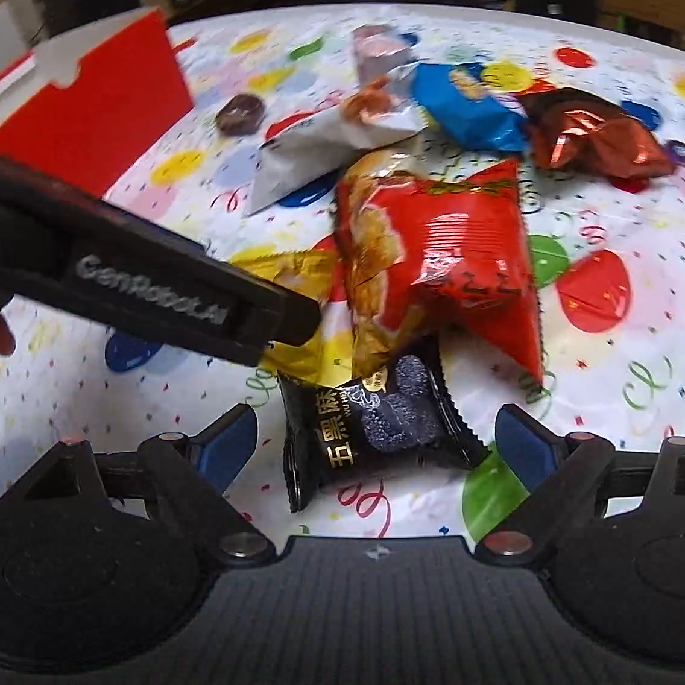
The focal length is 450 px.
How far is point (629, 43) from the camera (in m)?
0.377
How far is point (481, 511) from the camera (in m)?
0.151
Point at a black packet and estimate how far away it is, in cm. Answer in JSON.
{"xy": [399, 413], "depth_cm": 15.2}
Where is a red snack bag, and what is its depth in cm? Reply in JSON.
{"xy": [433, 253], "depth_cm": 15.4}
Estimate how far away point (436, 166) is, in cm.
26.9
